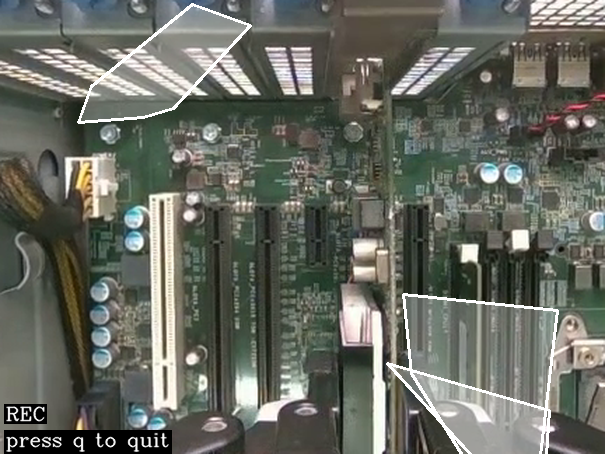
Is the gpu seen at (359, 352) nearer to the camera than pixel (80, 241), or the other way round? gpu seen at (359, 352)
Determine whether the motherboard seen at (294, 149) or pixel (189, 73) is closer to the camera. pixel (189, 73)
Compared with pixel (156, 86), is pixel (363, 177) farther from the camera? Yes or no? yes
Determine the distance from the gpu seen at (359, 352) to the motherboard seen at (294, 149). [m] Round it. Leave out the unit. 0.11
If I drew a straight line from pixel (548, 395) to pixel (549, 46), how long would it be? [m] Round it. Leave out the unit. 0.14
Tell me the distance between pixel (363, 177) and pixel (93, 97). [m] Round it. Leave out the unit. 0.11
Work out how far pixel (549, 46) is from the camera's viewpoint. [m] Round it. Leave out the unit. 0.21
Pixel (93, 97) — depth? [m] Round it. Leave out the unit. 0.22
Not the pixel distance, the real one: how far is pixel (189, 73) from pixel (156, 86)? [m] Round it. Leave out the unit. 0.03
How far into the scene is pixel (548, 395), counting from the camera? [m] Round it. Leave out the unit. 0.23
